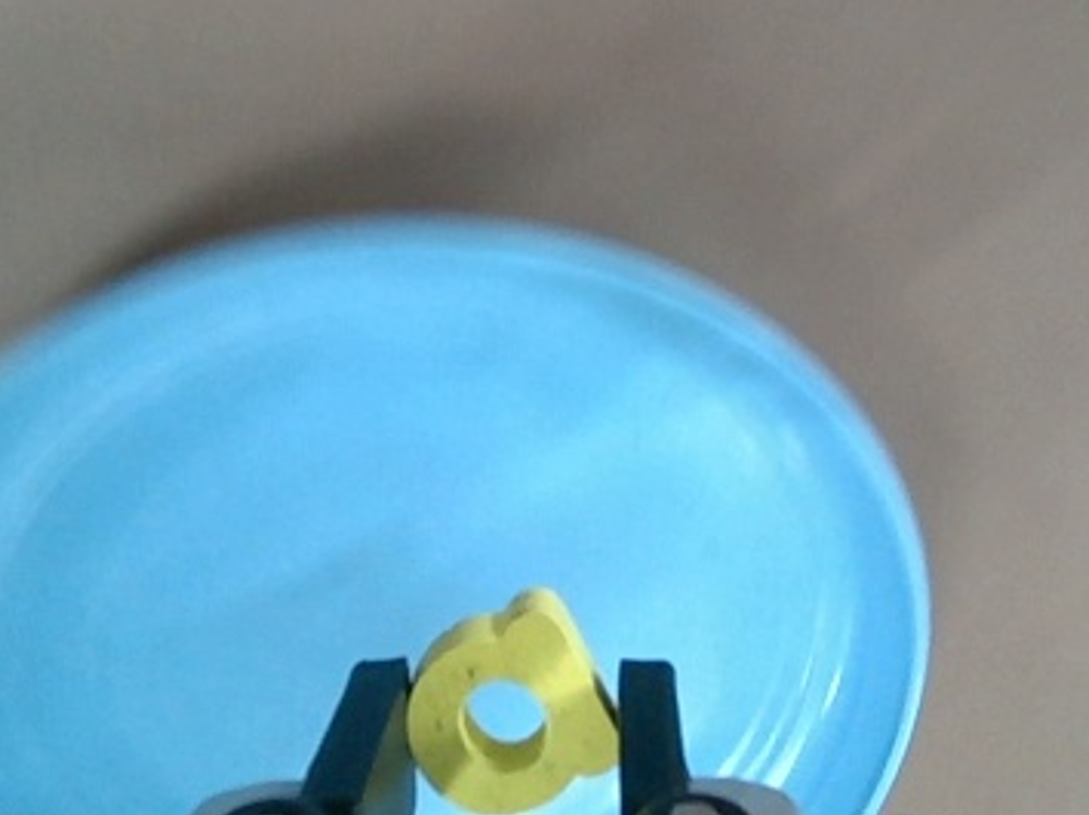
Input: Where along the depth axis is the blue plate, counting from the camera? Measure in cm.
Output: Maybe 21.0 cm.
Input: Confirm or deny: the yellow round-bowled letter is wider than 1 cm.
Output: yes
